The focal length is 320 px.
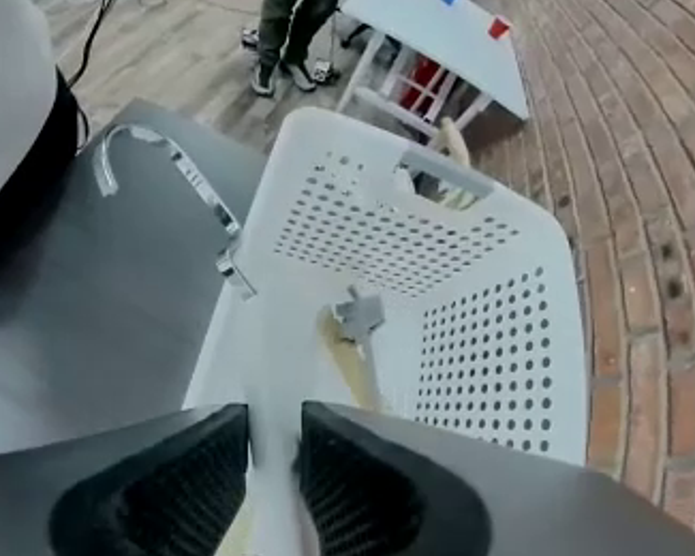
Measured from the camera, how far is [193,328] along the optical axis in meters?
0.323

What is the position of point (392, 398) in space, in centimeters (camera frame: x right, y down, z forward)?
(5.5, 14.1, 38.0)

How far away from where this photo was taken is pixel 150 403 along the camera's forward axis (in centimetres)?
28.2

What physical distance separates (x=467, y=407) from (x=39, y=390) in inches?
16.97

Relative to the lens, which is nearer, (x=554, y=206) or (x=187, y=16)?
(x=554, y=206)

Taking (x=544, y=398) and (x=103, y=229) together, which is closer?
(x=544, y=398)

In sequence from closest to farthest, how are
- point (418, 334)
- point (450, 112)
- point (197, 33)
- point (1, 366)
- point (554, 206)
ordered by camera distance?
point (1, 366), point (418, 334), point (554, 206), point (450, 112), point (197, 33)

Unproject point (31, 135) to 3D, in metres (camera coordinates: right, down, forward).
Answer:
(-0.317, -0.142, 0.211)

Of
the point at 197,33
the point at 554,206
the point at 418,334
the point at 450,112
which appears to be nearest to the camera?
the point at 418,334

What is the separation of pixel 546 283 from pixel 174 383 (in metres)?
0.365

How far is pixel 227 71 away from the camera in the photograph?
1389 millimetres

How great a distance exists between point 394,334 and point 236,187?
0.279 m

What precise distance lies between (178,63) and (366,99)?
1.111 m

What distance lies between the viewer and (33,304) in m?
0.251

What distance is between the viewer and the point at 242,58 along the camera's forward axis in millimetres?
1456

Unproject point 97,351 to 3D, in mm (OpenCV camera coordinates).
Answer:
(-255, 85, 273)

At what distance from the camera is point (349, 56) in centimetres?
179.4

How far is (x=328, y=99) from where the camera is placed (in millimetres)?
1579

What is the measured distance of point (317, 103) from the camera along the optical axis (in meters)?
1.536

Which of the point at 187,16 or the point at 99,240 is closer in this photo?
the point at 99,240

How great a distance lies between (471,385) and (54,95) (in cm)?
54.4

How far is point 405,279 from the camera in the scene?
37.9 cm

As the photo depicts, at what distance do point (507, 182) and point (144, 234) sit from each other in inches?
35.98
